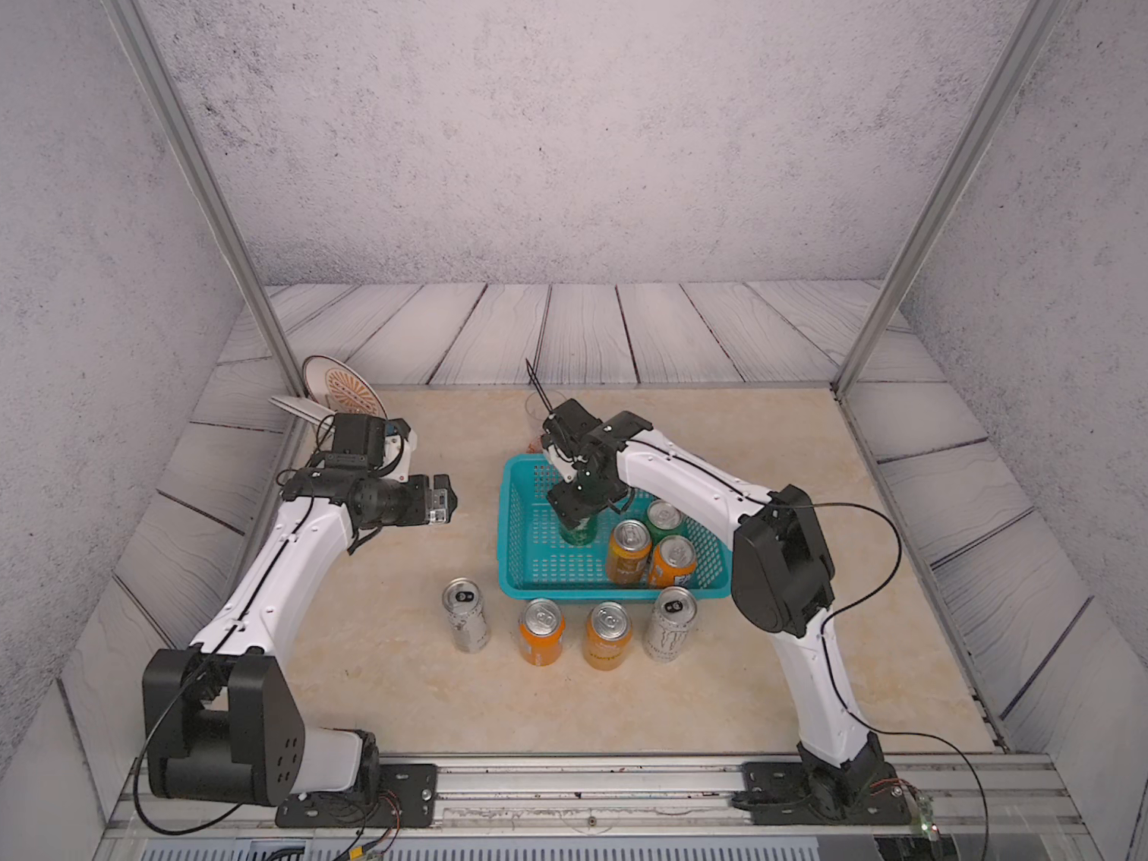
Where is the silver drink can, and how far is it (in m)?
(462, 597), 0.779 m
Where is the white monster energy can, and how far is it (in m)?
(671, 620), 0.765 m
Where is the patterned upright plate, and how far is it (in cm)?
(329, 383), 105.9 cm
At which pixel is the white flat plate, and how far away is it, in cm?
(301, 410), 92.0 cm
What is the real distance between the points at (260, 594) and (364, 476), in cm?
17.6
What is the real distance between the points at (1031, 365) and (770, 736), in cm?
63.1
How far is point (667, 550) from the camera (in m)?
0.858
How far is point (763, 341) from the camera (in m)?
1.185
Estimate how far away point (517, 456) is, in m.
0.985
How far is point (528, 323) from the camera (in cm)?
114.4
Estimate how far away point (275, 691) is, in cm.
42.4
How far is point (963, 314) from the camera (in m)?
0.922
